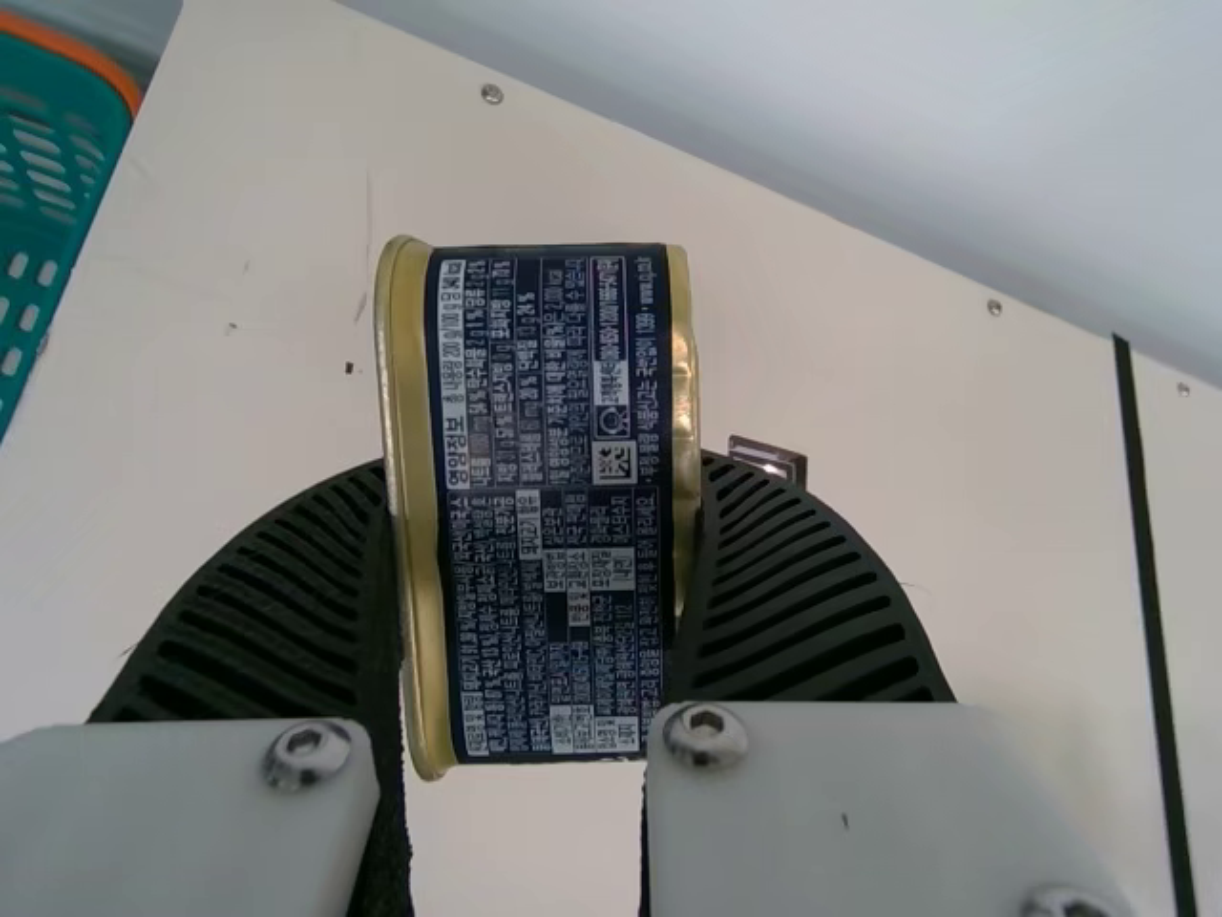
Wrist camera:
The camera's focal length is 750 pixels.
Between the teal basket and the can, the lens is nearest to the can.
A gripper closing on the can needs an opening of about 47 mm.
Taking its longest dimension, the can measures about 81 mm.
